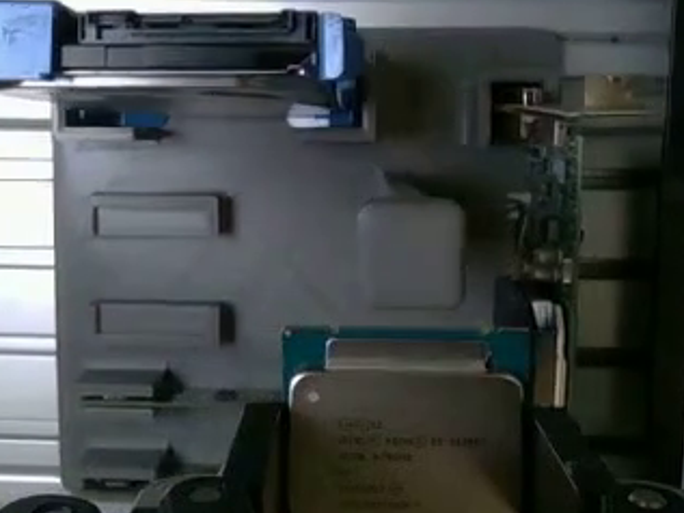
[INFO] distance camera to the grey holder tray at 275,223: 36 centimeters
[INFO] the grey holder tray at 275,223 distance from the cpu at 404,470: 23 centimeters
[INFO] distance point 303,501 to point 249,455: 2 centimeters
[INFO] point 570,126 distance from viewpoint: 27 centimeters
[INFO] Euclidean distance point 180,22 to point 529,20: 19 centimeters
